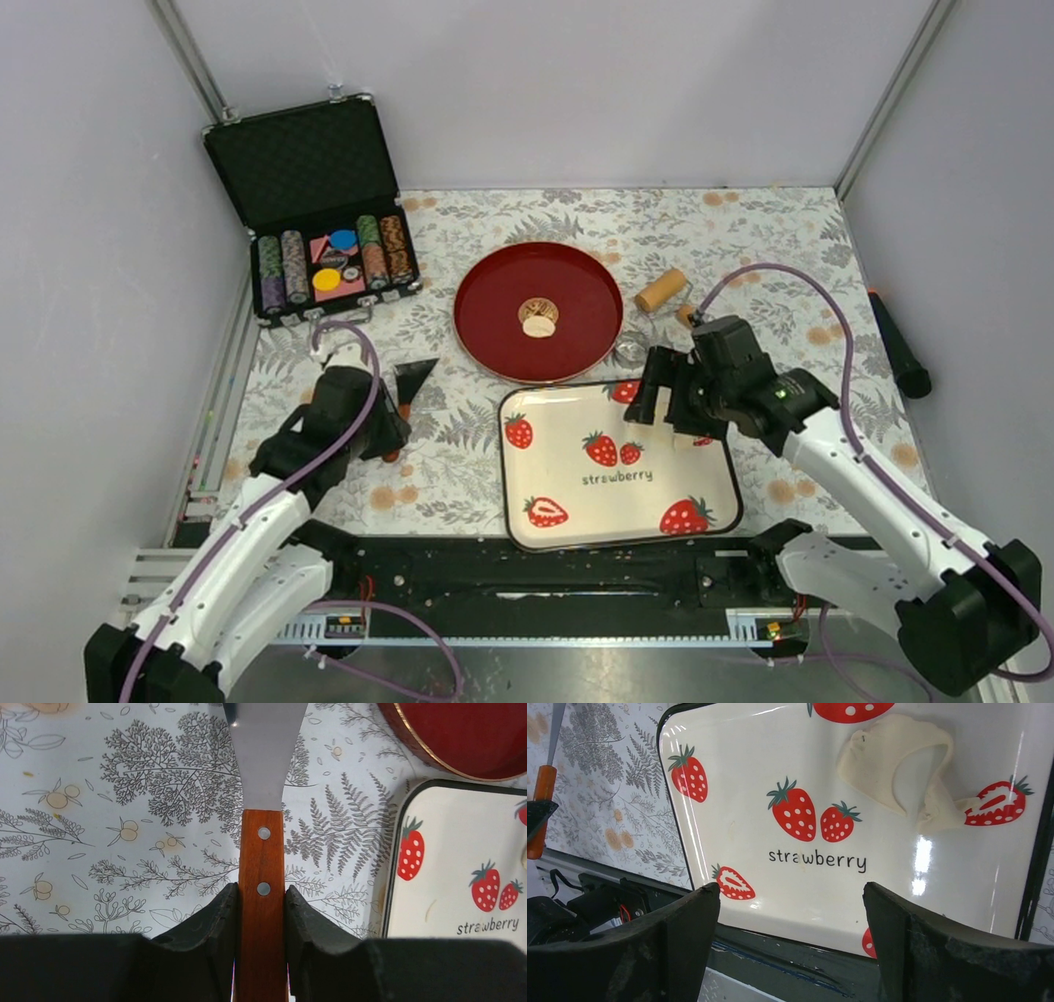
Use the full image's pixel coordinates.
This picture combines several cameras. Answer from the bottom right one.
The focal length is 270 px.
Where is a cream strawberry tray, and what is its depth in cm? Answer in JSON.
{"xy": [738, 827], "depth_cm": 30.9}
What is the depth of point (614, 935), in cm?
7.8
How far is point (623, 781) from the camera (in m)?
0.378
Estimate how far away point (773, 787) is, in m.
0.269
